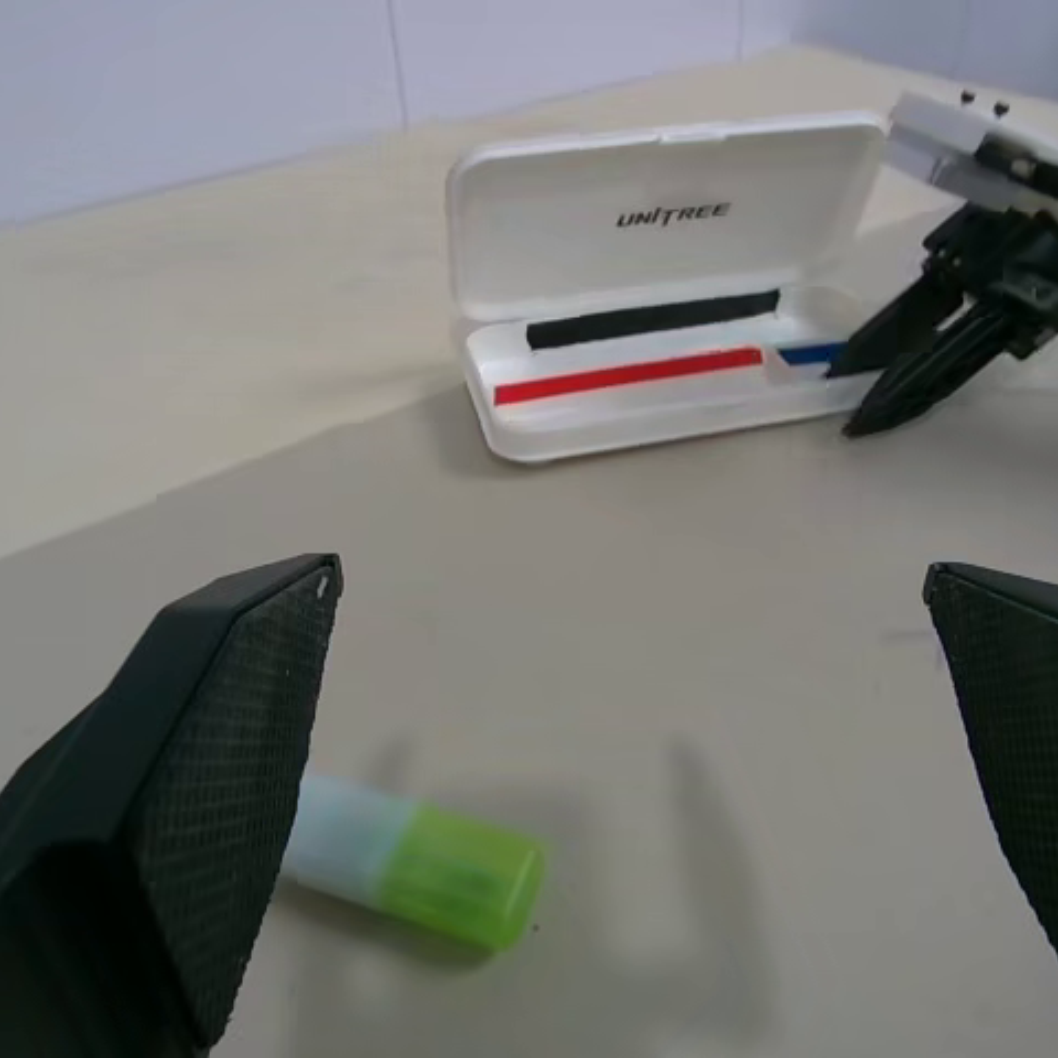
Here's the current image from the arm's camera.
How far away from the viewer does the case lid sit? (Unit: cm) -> From the lens, the case lid is about 35.3 cm away.
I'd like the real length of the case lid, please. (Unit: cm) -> The maximum extent of the case lid is roughly 18.4 cm.
